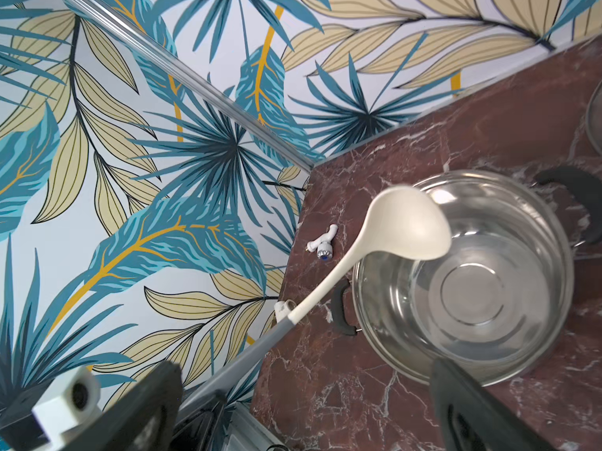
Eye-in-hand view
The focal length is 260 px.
If you measured straight from the spot at pixel [224, 297] to the spot at pixel [516, 311] with a ruler, what would you get?
Answer: I get 0.646 m.
how far away is the spot at pixel [36, 125] from the camera in this shot
Answer: That's 0.542 m.
Which one's nearer, the spot at pixel [224, 297] or the spot at pixel [516, 311]?
Answer: That's the spot at pixel [516, 311].
So which is further, the spot at pixel [517, 189] or the spot at pixel [139, 388]?
Answer: The spot at pixel [517, 189].
Report the depth value at the spot at pixel [332, 248].
Answer: About 0.673 m from the camera.
From where this photo was taken, how far away is the spot at pixel [172, 115]?
Answer: I'd say 0.716 m.
